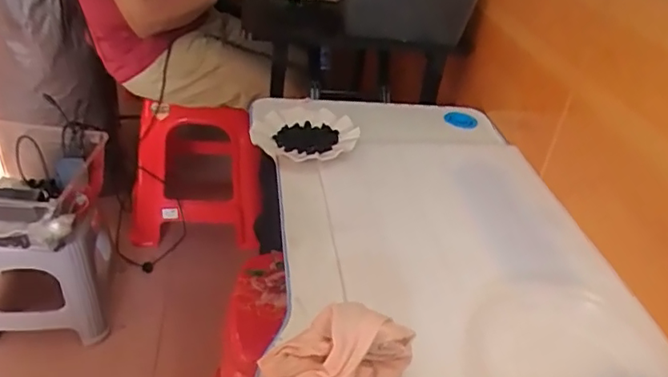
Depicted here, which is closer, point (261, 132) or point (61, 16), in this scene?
point (261, 132)

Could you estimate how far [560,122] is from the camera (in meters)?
0.92

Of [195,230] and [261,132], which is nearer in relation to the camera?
[261,132]

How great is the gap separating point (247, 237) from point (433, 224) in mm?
1082

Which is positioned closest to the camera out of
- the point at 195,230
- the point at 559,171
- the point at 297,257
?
the point at 297,257

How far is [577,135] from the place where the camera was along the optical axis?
0.88m

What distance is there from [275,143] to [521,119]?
1.548ft

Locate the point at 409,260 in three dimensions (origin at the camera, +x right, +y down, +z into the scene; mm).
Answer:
(112, 106, 837)

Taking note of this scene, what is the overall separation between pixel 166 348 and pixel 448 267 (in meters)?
1.02

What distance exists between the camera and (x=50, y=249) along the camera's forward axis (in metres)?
1.23

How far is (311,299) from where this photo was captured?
0.74 m

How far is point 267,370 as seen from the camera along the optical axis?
54.5 cm

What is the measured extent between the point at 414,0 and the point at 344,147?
1.124ft

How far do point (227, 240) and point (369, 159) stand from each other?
2.879ft

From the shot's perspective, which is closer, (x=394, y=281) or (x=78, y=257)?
(x=394, y=281)

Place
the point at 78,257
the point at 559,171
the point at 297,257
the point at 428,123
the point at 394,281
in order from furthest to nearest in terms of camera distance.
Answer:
the point at 78,257 → the point at 428,123 → the point at 559,171 → the point at 394,281 → the point at 297,257

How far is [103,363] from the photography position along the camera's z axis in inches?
56.55

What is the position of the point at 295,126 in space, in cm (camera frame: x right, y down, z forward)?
(-6.8, -11.1, 100.9)

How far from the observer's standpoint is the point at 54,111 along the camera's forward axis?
1.60 meters

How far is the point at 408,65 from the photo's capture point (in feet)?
4.09

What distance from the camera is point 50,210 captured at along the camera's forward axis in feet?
4.03

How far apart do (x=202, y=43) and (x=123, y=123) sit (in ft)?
3.56

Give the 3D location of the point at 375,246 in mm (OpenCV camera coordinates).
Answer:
(62, 88, 851)
